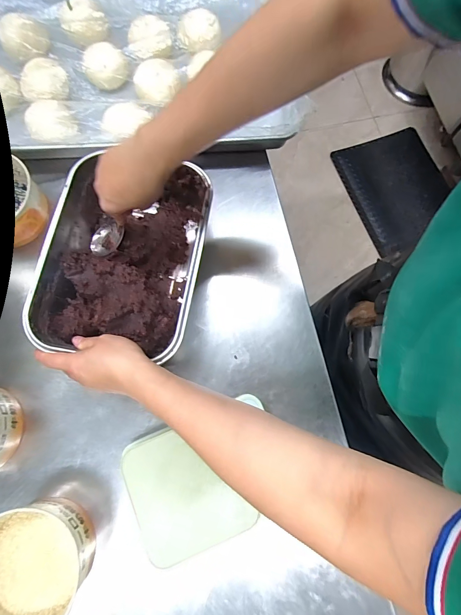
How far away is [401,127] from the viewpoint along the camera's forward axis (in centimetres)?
159.5

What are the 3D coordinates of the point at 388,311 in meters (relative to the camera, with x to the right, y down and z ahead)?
(0.157, 0.004, 0.322)

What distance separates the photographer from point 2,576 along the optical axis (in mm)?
379

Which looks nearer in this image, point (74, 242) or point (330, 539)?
point (330, 539)

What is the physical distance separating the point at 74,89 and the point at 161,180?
1.168ft

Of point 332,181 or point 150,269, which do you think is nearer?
point 150,269

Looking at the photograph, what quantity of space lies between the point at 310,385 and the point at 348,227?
1.192 metres

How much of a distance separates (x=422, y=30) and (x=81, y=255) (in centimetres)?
41.8

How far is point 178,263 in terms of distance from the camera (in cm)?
49.8

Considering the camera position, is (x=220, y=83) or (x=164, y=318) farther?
(x=164, y=318)

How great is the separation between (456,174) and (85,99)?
5.157ft

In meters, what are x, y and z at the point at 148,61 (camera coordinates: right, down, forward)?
(-0.139, -0.419, 0.555)

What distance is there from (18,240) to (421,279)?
53.7cm

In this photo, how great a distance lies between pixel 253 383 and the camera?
46.1 centimetres

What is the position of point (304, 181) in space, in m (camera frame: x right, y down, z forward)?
(0.363, -0.616, 1.597)

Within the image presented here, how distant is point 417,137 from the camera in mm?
1606

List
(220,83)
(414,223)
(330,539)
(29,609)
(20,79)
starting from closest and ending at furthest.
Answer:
(330,539), (220,83), (29,609), (20,79), (414,223)

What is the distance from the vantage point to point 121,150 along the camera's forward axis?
350 millimetres

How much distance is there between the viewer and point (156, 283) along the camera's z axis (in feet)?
1.613

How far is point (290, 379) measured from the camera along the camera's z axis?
1.521 ft

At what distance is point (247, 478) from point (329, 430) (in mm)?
231

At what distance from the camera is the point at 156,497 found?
64.6cm

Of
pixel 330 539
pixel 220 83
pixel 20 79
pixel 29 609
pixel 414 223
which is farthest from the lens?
pixel 414 223
